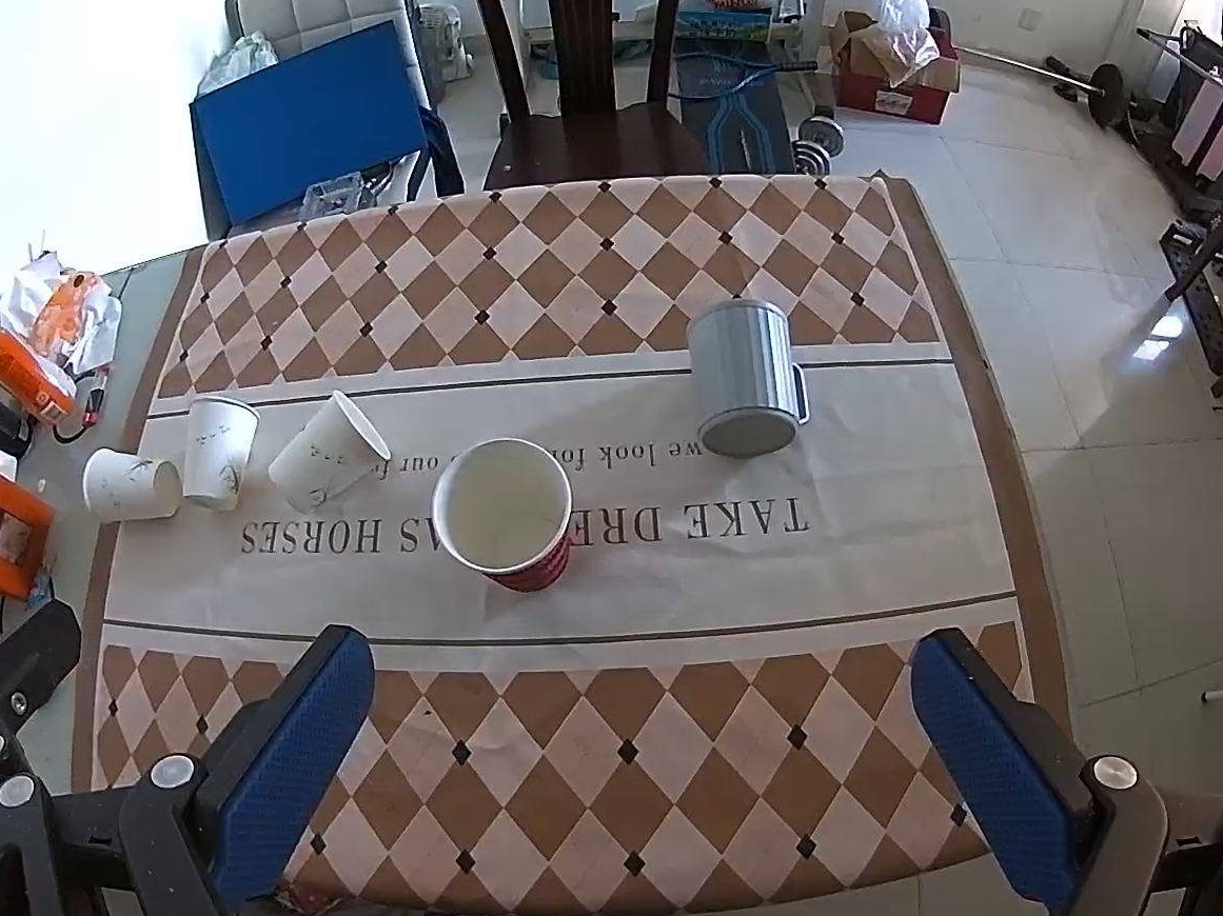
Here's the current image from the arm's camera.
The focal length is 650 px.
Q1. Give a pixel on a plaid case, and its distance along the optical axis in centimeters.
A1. I can't tell, because I don't see any plaid case.

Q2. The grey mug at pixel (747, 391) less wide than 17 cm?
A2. yes

